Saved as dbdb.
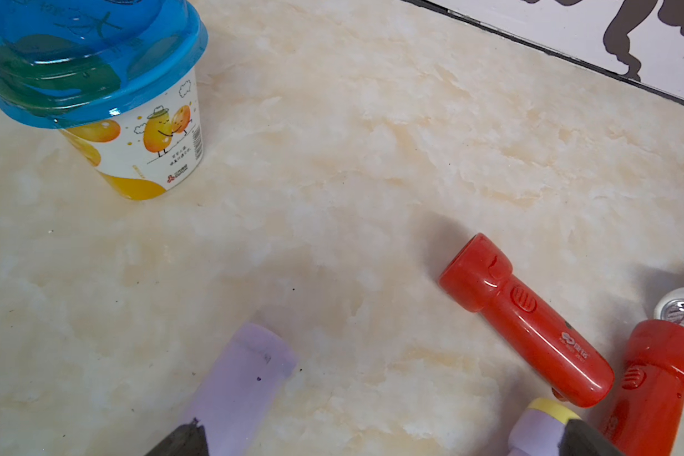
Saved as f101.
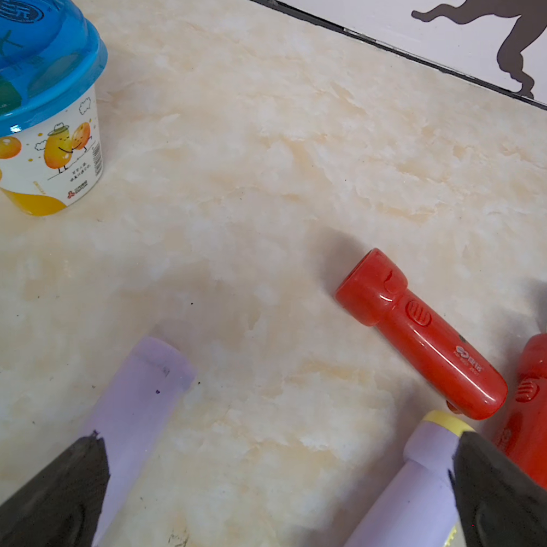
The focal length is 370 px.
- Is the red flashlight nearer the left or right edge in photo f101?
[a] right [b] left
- a
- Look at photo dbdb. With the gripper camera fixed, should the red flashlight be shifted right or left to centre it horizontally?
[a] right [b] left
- b
